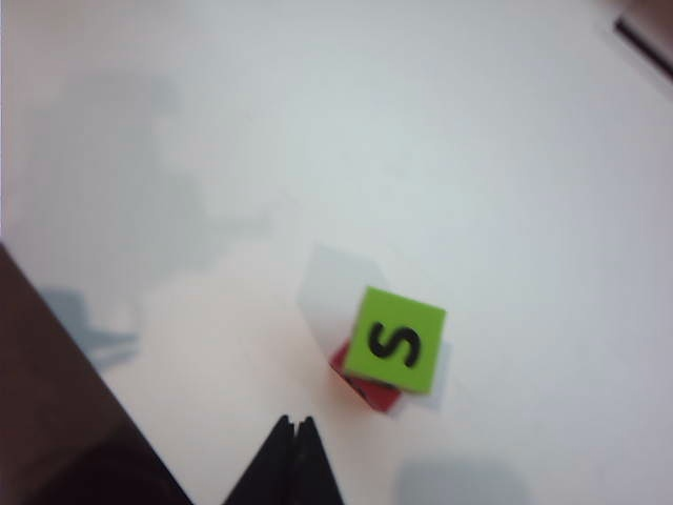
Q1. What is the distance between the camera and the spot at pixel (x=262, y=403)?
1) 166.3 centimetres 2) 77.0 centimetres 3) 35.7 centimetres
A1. 3

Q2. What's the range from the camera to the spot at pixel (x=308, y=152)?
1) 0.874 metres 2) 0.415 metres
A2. 2

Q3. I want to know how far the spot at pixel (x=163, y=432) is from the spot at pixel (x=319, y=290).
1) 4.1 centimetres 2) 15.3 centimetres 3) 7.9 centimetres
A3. 2

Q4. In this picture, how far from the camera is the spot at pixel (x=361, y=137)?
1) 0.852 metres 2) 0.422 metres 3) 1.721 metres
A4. 2

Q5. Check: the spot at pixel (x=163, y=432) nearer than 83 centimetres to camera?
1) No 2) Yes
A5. 2

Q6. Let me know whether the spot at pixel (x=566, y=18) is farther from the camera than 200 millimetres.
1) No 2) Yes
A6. 2

